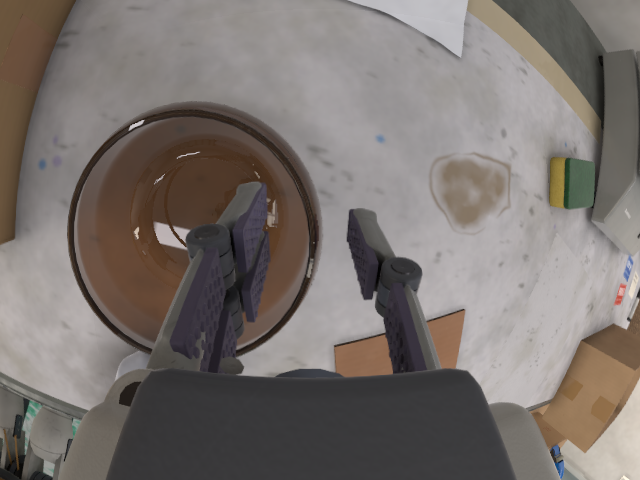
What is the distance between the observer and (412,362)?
6.6 centimetres

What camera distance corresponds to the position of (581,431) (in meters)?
0.363

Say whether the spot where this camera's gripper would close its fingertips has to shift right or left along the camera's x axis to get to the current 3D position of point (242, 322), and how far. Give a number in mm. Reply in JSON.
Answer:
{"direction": "left", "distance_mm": 25}

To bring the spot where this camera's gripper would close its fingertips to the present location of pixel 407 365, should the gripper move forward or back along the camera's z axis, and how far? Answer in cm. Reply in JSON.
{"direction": "back", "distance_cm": 6.4}

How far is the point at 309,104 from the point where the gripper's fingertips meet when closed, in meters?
0.124

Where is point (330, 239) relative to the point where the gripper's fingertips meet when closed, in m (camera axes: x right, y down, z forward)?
(0.014, -0.001, 0.098)

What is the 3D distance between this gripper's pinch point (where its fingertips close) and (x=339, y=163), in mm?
107

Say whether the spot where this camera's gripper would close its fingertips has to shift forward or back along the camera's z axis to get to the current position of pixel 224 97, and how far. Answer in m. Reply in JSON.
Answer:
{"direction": "forward", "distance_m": 0.053}

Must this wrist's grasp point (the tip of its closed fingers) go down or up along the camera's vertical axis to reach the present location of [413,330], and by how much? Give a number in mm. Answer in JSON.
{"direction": "down", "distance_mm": 24}

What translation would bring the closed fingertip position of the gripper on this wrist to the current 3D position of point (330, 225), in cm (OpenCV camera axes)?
(1.4, -1.2, 9.6)

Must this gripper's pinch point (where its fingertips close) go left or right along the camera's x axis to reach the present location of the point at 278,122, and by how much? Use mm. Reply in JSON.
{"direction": "left", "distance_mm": 25}

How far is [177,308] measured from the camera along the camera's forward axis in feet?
0.202

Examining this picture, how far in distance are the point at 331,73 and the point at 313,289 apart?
0.565 ft

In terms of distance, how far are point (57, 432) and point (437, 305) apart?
2.555 feet

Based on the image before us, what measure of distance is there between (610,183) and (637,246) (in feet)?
0.865

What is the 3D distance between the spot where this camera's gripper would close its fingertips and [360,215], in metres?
0.027

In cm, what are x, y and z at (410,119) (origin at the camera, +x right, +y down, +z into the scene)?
(7.6, -10.2, 22.6)

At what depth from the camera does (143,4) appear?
0.148 m

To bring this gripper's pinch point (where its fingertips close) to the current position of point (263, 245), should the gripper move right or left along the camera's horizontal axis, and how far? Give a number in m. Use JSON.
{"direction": "left", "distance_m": 0.021}

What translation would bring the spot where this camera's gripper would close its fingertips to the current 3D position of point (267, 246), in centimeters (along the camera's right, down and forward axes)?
(-2.1, 0.2, 1.2)
